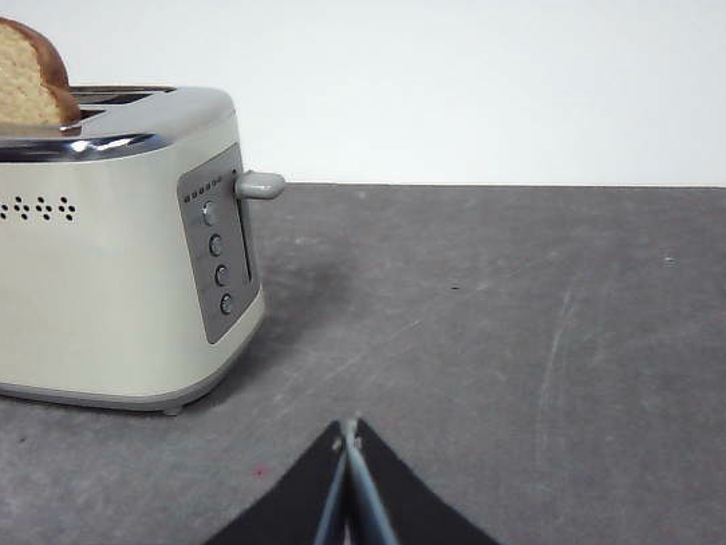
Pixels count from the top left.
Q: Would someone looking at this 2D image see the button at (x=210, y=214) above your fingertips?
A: yes
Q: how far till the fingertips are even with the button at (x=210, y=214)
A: 26.0 centimeters
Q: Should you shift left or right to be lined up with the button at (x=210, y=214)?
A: left
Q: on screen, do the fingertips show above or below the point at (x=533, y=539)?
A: above
